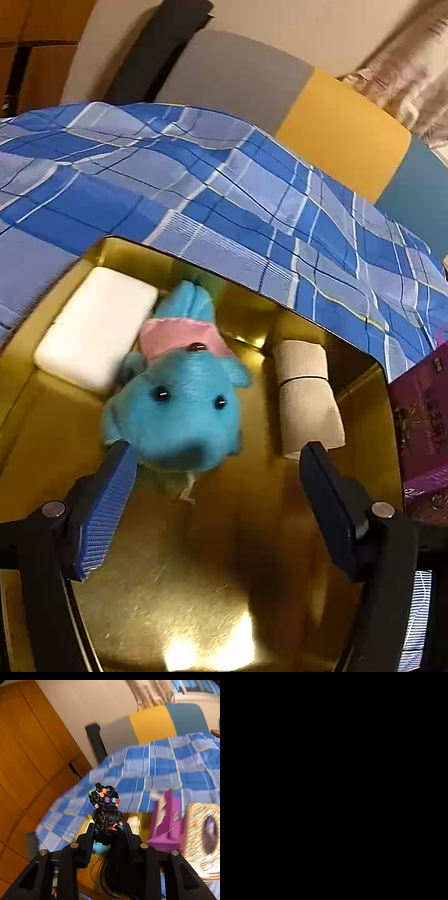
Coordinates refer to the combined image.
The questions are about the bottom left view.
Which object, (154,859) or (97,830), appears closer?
(154,859)

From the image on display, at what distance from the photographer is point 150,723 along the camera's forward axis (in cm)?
74.0

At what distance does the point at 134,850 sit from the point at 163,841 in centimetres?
10.3

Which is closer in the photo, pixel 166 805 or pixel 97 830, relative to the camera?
pixel 97 830

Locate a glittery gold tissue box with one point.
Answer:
[206,840]

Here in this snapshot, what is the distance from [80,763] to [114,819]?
56.22 inches

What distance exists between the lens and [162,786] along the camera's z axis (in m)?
0.407

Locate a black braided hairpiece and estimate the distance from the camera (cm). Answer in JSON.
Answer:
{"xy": [108, 808], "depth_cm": 12.6}

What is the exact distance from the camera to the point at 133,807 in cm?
39.6

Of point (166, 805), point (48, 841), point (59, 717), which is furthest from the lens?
point (59, 717)

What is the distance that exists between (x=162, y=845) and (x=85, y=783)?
79.3 cm

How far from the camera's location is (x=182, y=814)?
0.892 ft

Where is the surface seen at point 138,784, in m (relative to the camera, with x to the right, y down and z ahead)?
(0.139, -0.030, 0.497)

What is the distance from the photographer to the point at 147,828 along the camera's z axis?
0.300 metres

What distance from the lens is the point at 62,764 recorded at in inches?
45.58

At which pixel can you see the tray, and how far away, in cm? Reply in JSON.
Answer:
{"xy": [86, 873], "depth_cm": 25.6}

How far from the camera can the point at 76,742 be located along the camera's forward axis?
54.63 inches

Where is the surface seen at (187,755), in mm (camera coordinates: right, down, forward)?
(480, -224, 490)

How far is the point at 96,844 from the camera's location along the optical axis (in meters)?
0.275

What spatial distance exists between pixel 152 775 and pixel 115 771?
0.279 metres
